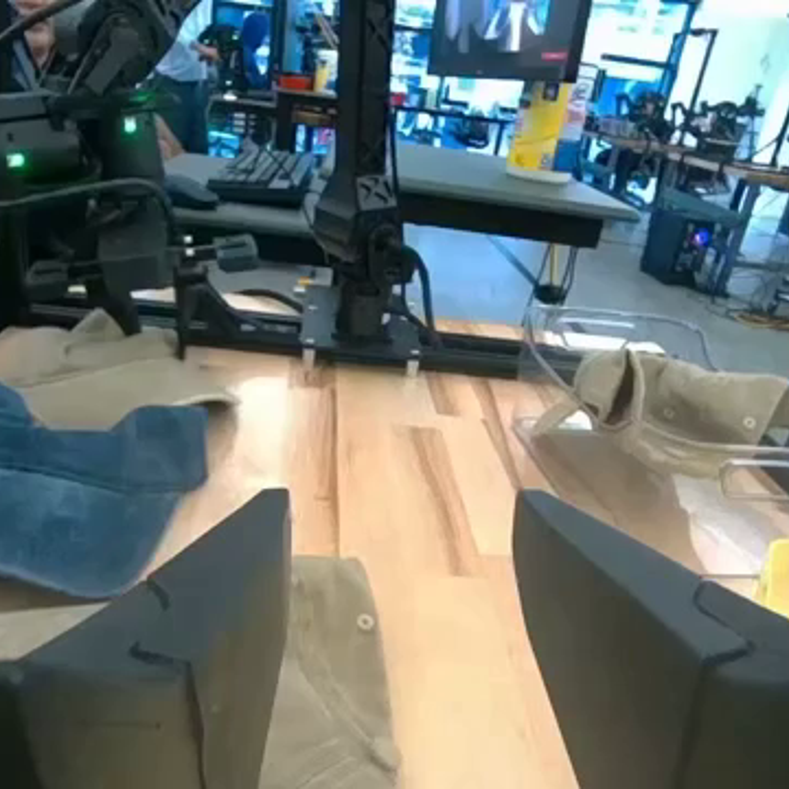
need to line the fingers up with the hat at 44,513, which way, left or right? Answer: left
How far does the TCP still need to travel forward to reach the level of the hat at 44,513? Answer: roughly 26.0 cm
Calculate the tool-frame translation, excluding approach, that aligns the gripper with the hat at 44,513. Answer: 18.3 cm left; 14.9 cm down
